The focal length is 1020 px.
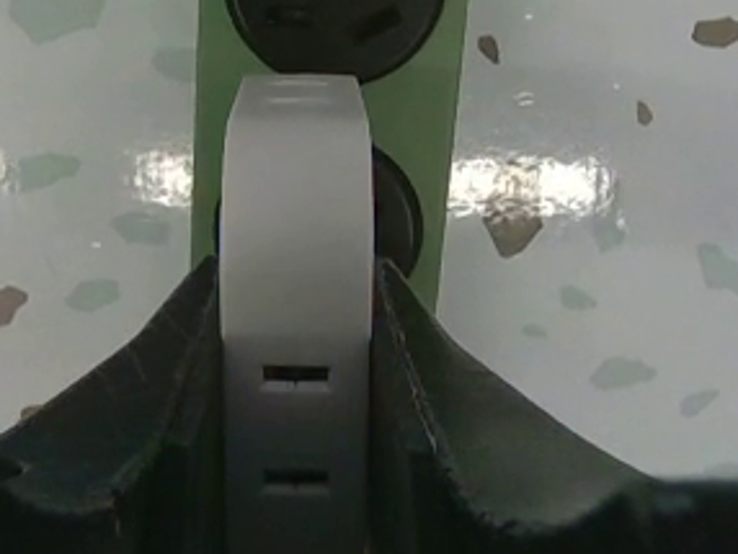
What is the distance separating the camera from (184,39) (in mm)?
195

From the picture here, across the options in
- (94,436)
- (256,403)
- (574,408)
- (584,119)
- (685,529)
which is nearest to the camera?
(685,529)

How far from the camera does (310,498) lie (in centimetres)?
11.4

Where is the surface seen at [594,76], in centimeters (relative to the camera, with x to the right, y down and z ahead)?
(4.5, -4.0, 20.3)

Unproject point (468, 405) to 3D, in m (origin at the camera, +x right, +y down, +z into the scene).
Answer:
(0.009, 0.011, 0.094)

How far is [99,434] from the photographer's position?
0.085 meters

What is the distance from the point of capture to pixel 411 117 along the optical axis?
0.173m

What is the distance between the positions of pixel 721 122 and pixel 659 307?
4.2 cm

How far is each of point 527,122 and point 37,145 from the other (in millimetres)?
100

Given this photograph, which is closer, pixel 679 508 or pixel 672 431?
pixel 679 508

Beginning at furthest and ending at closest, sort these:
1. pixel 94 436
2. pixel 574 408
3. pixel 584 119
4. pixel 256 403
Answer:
pixel 574 408 → pixel 584 119 → pixel 256 403 → pixel 94 436

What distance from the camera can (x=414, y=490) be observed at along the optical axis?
3.43 inches

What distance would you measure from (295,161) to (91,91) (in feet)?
0.333

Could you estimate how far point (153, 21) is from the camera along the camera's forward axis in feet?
0.633

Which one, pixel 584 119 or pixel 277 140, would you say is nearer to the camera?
pixel 277 140

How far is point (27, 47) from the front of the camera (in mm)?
193

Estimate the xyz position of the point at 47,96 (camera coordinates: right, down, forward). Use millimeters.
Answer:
(-64, -36, 197)

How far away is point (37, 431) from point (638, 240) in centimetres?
15.8

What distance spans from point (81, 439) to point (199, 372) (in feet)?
0.070

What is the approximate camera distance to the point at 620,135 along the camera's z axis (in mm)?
208

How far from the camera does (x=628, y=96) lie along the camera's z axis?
205 millimetres

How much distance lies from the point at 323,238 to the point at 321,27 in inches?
2.63
